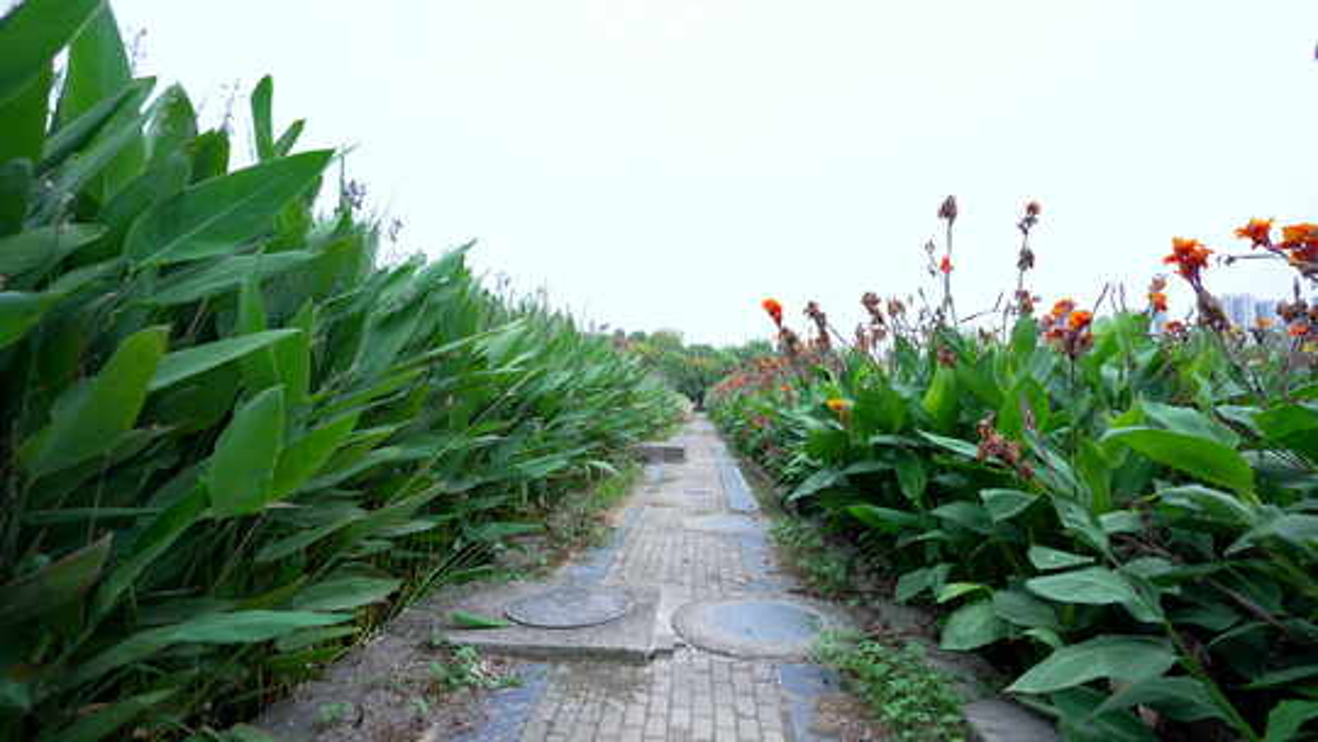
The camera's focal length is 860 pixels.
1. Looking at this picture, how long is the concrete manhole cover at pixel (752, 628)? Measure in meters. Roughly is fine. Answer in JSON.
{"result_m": 0.6}
